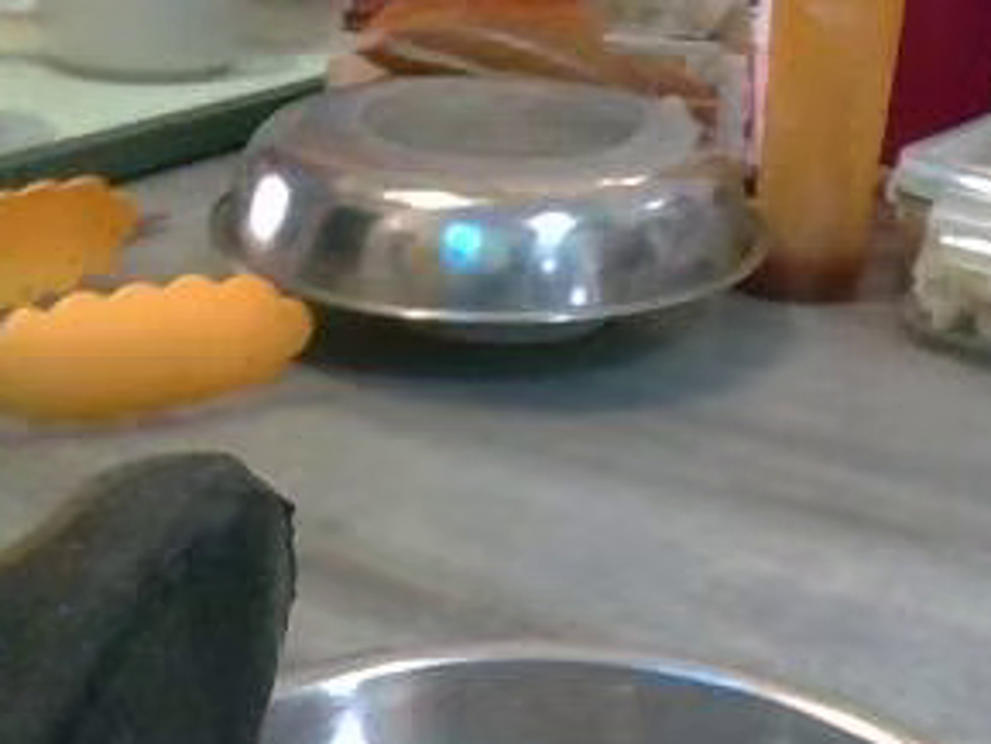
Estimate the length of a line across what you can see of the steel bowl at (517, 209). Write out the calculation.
Physical size ~ 16.3 cm
Endpoints: (221, 209), (749, 209)
Size in the image = 749 - 221 = 528 px
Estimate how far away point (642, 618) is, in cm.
28.9
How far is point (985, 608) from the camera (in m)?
0.304
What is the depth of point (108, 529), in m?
0.079
